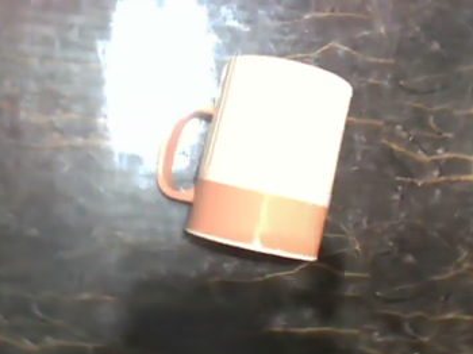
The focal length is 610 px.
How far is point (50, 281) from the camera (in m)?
0.402
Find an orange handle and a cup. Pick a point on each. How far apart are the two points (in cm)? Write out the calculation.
Orange handle: pixel (184, 195), depth ≈ 39.2 cm
Cup: pixel (258, 193), depth ≈ 33.8 cm
Difference across the image ≈ 4.7 cm
Depth difference = 39.2 − 33.8 = 5.4 cm
Total distance = √(difference across the image² + depth difference²) = √(4.7² + 5.4²) = 7.2 cm
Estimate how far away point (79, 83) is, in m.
0.389
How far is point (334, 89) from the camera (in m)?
0.344
